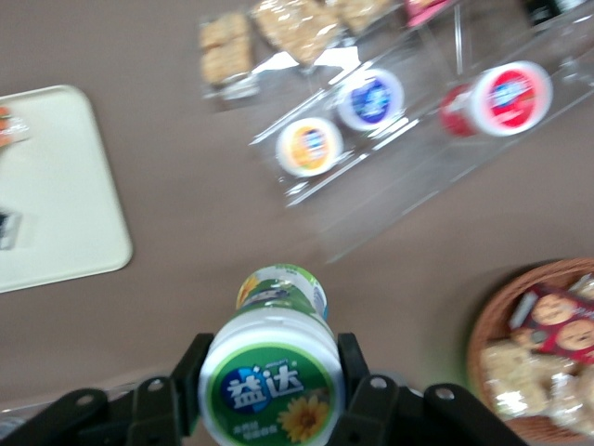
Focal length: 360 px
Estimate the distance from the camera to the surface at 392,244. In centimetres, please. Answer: 54.0 cm
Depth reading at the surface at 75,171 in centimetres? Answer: 51.0 cm
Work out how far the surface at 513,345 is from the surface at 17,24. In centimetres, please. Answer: 82.5 cm
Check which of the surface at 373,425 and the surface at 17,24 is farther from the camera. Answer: the surface at 17,24
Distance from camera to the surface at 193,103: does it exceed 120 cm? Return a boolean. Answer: false
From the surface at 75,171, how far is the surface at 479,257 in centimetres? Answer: 61.2 cm
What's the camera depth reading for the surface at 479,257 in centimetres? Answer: 54.5 cm
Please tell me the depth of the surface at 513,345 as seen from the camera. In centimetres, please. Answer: 52.2 cm
